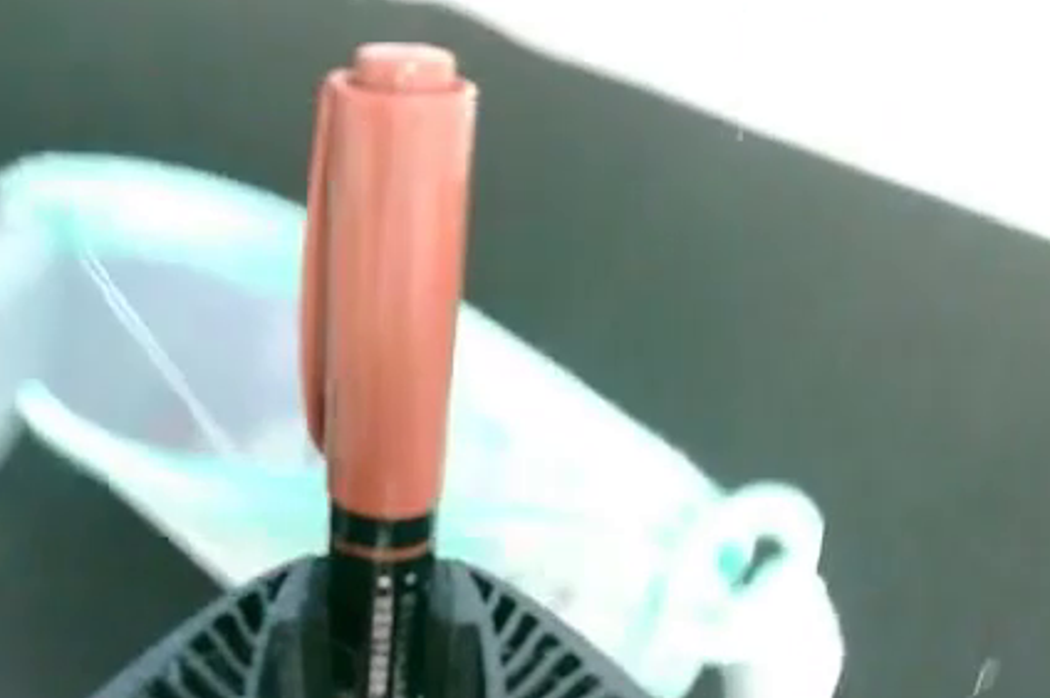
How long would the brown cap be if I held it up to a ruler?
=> I'd say 5.0 centimeters.
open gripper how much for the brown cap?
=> Around 1.7 centimeters across.
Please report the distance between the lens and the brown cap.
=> Maybe 10.5 centimeters.
